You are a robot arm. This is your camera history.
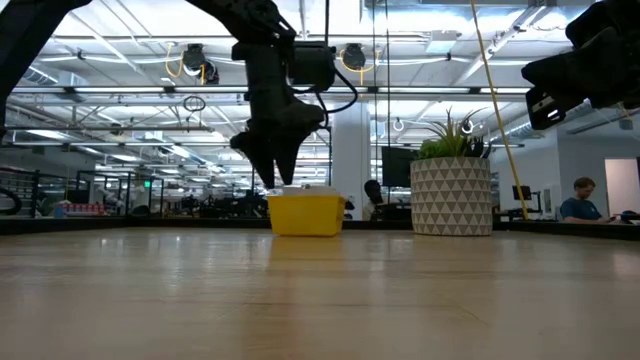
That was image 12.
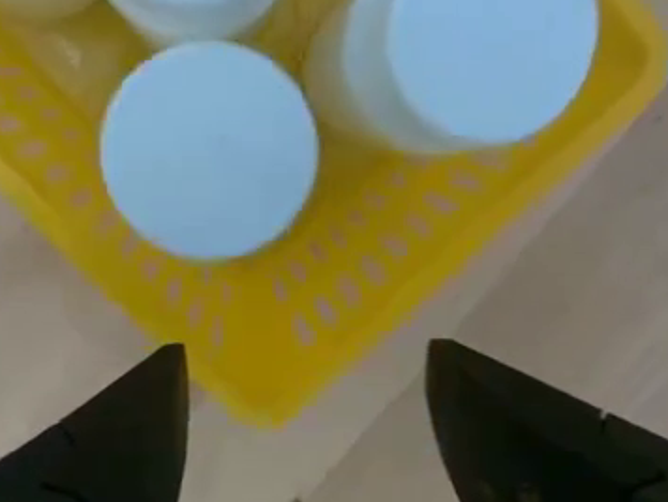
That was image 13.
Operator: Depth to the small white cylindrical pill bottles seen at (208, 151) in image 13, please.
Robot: 10.3 cm
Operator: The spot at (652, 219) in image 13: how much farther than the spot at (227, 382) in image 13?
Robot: 7.8 cm
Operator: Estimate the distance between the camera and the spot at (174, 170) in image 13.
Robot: 10.3 cm
